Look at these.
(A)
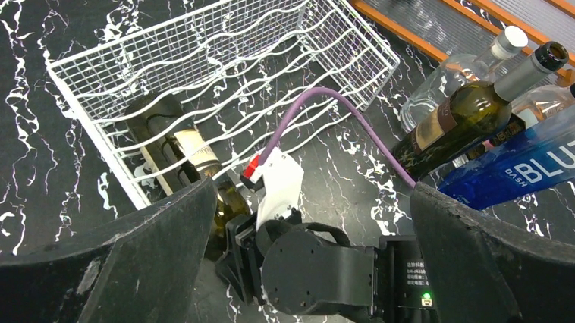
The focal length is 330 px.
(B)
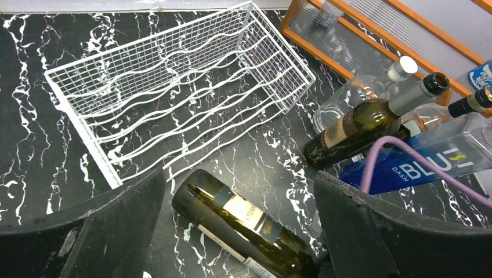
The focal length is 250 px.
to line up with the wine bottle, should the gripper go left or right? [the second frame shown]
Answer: right
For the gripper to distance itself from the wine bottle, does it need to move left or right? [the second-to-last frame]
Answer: right
